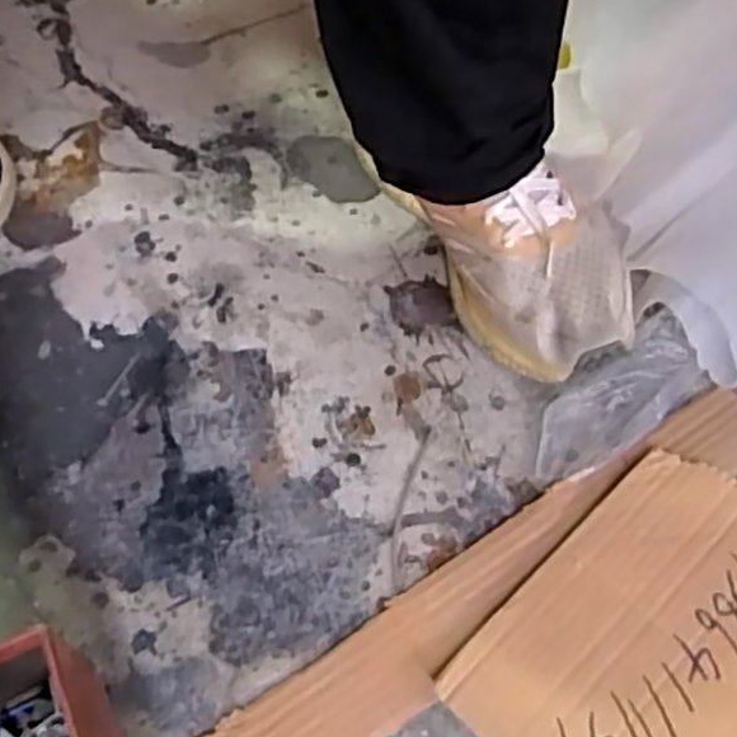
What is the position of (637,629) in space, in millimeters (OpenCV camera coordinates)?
(145, 141, 447)

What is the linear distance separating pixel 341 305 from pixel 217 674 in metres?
0.27

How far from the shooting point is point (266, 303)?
0.62 metres

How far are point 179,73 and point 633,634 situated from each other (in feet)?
1.98

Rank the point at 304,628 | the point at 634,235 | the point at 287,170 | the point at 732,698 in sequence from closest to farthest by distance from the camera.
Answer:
the point at 732,698
the point at 304,628
the point at 634,235
the point at 287,170

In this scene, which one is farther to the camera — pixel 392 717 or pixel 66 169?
pixel 66 169

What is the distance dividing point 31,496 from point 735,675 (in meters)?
0.42

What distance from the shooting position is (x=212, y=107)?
74.9cm

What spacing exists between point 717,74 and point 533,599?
1.201ft

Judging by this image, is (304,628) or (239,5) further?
(239,5)

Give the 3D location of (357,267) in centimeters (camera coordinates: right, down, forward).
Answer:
(-0.7, -7.3, 62.8)

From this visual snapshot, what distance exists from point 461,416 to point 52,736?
291mm

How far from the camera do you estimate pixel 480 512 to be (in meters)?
0.51

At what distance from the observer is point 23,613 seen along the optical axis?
498 millimetres

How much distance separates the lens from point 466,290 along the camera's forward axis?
1.911ft

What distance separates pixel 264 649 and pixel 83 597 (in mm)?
114

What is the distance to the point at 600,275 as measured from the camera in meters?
0.54

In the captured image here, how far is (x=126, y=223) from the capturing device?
0.67 metres

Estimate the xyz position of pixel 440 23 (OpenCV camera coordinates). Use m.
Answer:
(0.041, -0.192, 0.489)

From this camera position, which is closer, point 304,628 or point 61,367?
point 304,628

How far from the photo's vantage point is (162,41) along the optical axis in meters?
0.81

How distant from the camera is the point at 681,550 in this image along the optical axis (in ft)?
1.53

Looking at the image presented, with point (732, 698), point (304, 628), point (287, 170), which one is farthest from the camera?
point (287, 170)
